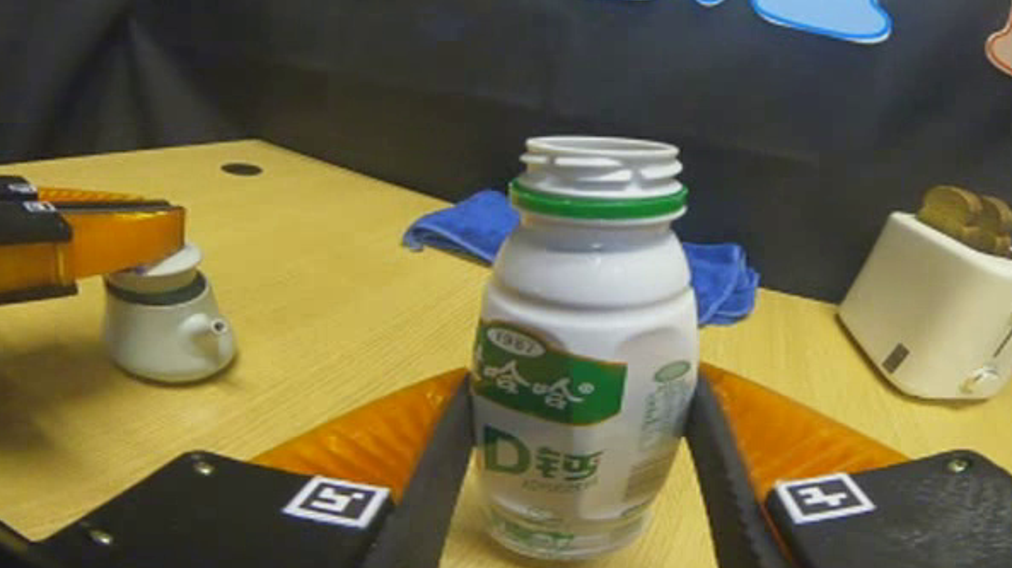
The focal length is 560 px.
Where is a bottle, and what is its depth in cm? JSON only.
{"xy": [584, 331], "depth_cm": 11.4}
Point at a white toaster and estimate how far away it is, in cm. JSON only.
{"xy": [949, 311], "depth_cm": 32.4}
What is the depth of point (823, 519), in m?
0.068
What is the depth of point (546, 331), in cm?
11.5
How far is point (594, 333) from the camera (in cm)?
11.4
